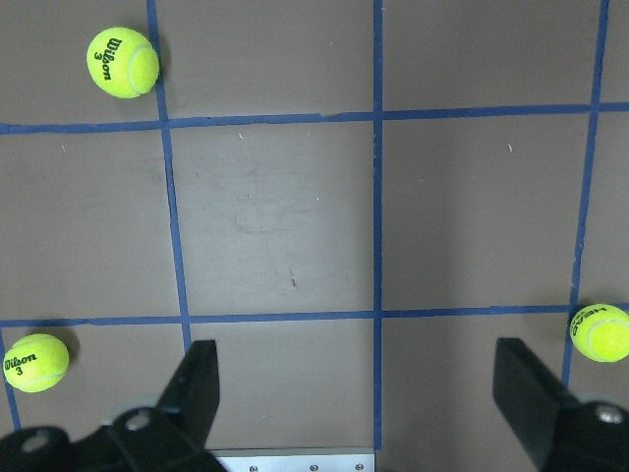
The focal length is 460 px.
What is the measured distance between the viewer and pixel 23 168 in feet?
1.716

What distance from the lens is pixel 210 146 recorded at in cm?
51.7

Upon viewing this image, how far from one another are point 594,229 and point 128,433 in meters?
0.574

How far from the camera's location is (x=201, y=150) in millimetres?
518

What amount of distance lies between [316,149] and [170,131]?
0.165 metres

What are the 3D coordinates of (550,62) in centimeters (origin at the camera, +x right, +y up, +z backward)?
(24.6, 18.6, -49.5)

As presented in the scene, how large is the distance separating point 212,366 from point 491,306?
49.2 cm

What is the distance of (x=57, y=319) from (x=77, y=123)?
242mm

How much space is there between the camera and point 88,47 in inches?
17.51

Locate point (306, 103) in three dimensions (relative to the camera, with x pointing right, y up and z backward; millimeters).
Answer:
(-18, 144, -506)

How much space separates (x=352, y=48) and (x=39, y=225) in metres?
0.413

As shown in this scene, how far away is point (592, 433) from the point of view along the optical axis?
0.302 feet

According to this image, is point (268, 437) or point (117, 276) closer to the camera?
point (117, 276)

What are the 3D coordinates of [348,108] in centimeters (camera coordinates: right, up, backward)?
(2.9, 13.9, -50.7)

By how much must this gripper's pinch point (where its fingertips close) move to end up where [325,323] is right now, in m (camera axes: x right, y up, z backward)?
(-0.007, -0.071, -0.410)

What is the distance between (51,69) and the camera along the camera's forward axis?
49.7 centimetres

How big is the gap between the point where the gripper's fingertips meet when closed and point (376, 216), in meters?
0.385

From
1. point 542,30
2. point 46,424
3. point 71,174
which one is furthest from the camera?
point 46,424

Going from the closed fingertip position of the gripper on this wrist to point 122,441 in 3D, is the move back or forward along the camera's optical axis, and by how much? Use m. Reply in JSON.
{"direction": "back", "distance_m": 0.067}

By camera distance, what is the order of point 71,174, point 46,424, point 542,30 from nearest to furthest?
point 542,30
point 71,174
point 46,424

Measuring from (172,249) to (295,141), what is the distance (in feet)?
0.637

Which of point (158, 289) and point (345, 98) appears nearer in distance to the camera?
point (345, 98)

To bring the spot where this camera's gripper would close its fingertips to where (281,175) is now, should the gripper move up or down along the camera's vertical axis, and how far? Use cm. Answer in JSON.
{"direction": "up", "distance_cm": 10.6}

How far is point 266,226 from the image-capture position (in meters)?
0.540

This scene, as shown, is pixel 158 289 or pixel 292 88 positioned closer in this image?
pixel 292 88

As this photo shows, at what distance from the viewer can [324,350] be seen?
578 mm

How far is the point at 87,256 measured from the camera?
1.800 ft
